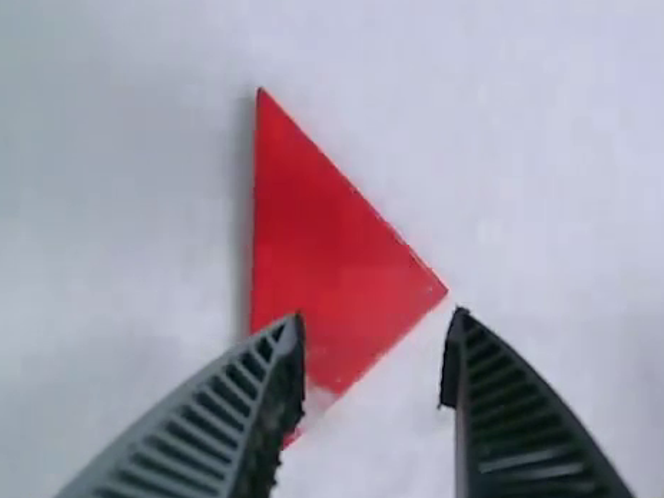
### the spot at pixel [578, 344] further than 10 inches from cam
Answer yes or no.
no

### Is the spot at pixel [520, 424] less than 8 inches away from where the picture was taken? Answer yes or no.
yes

### If I'm looking through this camera, how far away is the spot at pixel [501, 251], in inches? Spell it out.
six inches

### How far apart, point to point, are the spot at pixel [43, 49] and the spot at pixel [119, 252], in inches? Spell it out.
two inches

### Please estimate how far the spot at pixel [520, 424] lies from the spot at pixel [399, 136]. (Unit: inches) Spell it out.
three inches

### How far off is the spot at pixel [119, 252] from whoever took this picture, in inches? Spell it out.
six inches

